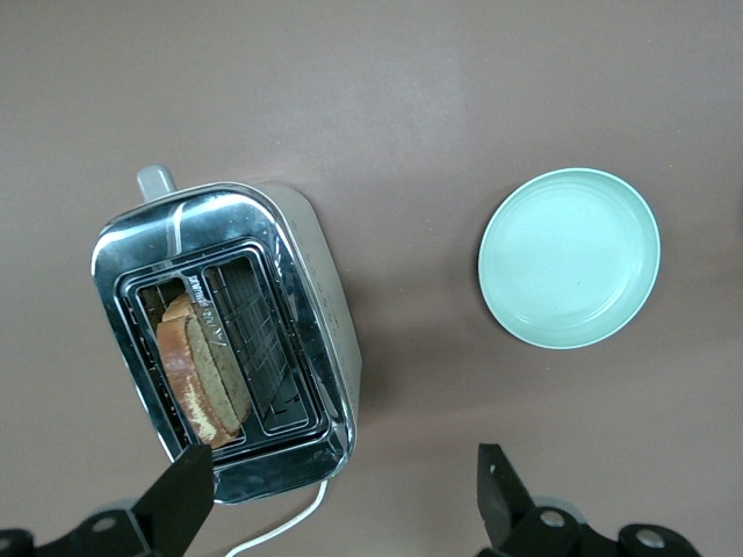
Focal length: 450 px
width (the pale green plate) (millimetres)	200
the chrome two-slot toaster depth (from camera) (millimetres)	317
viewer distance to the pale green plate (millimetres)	507
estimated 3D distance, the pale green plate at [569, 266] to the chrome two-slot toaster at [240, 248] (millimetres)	367
